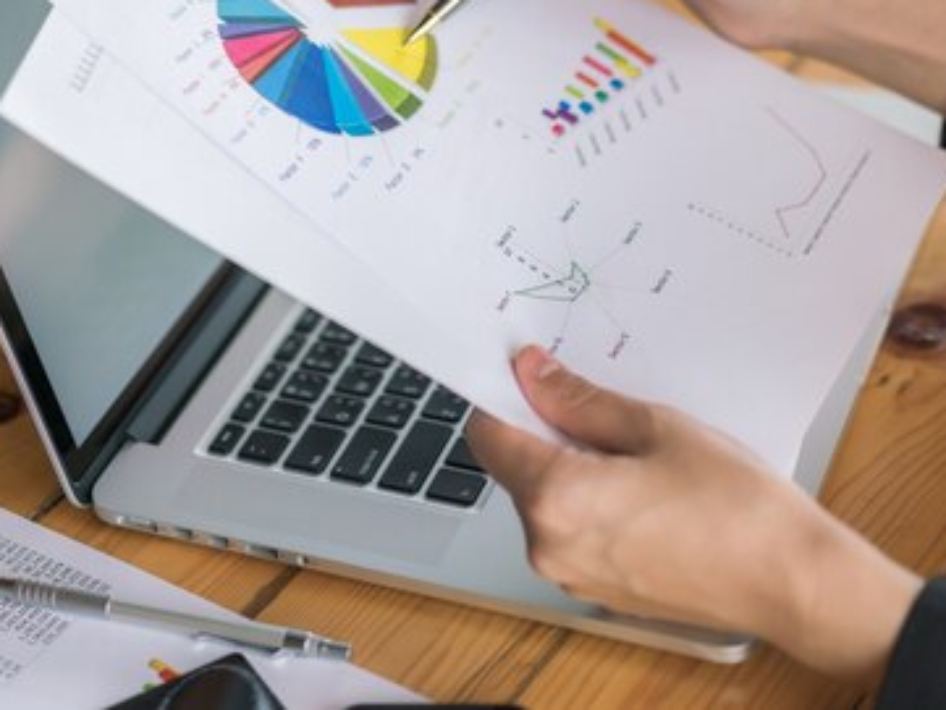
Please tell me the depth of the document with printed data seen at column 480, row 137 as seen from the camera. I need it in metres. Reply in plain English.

The document with printed data seen at column 480, row 137 is at a depth of 1.21 m.

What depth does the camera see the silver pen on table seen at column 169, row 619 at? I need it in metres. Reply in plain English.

From where the picture was taken, the silver pen on table seen at column 169, row 619 is about 1.17 m away.

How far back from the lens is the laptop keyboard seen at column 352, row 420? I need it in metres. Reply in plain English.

The laptop keyboard seen at column 352, row 420 sits 1.25 m from the camera.

